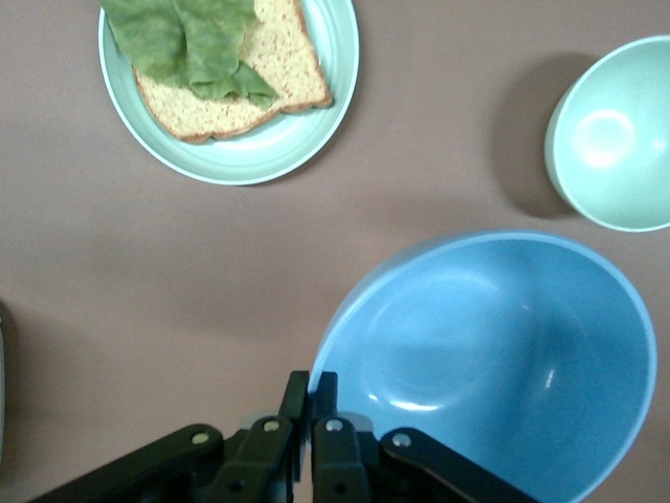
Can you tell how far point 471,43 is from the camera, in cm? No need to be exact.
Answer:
The depth is 33 cm.
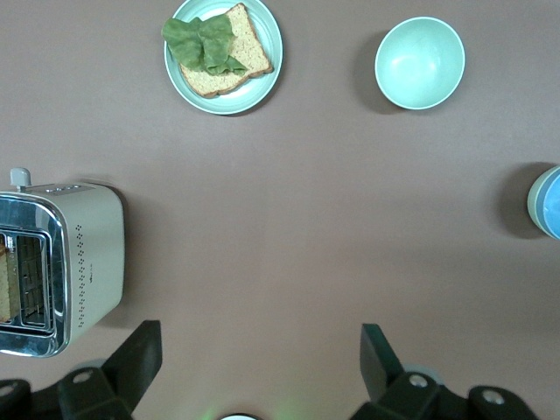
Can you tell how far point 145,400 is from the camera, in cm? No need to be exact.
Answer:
The depth is 72 cm.
